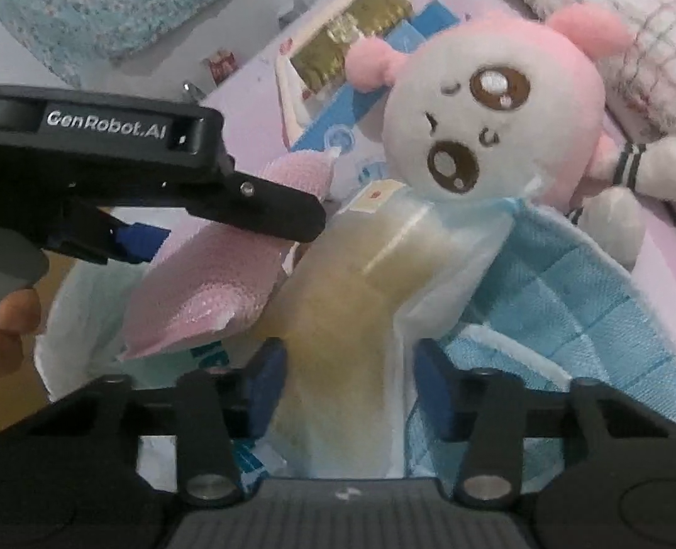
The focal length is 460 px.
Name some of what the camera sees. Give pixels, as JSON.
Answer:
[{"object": "clear-wrapped yellow cloth", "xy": [361, 309]}]

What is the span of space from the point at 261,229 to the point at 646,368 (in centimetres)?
13.9

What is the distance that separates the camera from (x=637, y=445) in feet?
0.204

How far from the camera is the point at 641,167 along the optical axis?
6.12 inches

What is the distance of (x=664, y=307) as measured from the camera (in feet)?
0.466

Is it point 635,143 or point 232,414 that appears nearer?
point 232,414

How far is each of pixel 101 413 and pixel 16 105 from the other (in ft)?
0.274

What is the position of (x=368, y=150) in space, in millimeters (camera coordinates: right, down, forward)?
(14, -56, 212)

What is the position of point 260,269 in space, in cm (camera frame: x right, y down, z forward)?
(-2.7, -0.2, 16.5)

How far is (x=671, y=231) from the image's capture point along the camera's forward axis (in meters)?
0.149

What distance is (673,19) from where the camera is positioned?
0.142 metres

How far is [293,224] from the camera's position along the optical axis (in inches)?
6.36

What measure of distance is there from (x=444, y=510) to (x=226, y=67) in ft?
6.122

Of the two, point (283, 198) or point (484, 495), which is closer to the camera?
point (484, 495)

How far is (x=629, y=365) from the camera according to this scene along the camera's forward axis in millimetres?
134

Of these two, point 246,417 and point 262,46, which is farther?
point 262,46

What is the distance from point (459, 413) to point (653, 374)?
8.7cm

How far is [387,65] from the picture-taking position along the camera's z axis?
0.195m
